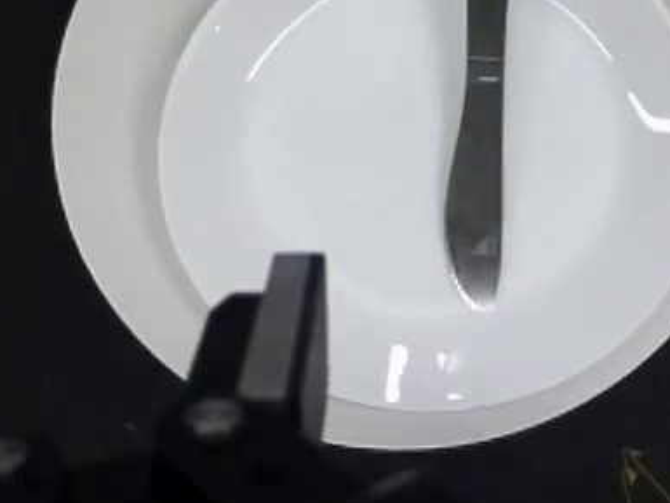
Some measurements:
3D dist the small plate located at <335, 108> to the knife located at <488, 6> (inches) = 2.7
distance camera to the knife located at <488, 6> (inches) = 15.3
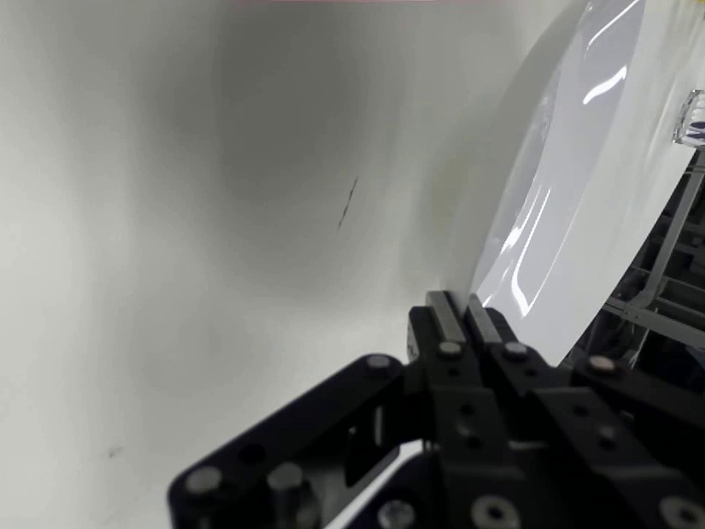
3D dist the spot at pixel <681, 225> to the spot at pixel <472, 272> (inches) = 157.2
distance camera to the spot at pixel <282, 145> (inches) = 6.8
